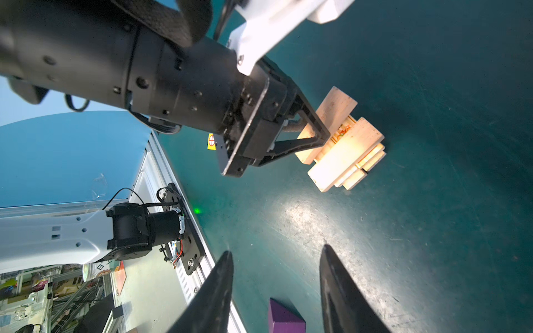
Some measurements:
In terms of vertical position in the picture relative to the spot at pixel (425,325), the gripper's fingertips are further up.
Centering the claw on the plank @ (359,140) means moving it 8.6cm to the right and 2.0cm up.
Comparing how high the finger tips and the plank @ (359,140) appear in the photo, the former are lower.
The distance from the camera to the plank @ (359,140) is 17.1cm.
